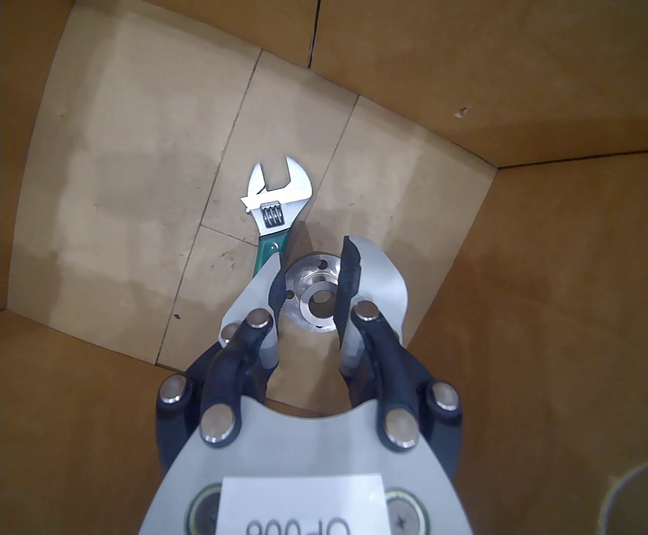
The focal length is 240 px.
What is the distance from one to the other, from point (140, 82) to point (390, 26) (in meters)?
0.137

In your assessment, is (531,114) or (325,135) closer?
(531,114)

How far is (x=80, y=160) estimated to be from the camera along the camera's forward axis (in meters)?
0.137

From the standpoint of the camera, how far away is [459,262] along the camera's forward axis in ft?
0.555

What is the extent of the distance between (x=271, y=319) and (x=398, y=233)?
117mm

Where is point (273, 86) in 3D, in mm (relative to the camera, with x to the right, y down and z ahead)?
(-24, -99, 138)

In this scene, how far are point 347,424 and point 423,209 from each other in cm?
14.7

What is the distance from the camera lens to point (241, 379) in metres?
0.069

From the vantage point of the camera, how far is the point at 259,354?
0.082 metres

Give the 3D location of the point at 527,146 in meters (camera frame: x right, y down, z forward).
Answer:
(0.112, -0.057, 0.118)

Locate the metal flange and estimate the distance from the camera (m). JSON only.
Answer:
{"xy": [304, 277], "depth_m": 0.161}

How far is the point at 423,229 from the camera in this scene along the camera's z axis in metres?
0.169

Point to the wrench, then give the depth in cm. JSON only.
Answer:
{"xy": [273, 207], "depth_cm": 14.6}

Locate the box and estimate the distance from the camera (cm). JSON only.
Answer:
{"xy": [505, 76], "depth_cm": 8.2}

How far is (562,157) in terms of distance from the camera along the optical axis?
0.368ft

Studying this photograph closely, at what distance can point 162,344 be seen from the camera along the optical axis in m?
0.169

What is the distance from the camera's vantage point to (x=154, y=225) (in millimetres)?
151

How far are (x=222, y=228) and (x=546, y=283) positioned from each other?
0.180 metres

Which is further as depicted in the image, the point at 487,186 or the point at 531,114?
the point at 487,186

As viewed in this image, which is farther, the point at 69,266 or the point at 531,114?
the point at 69,266
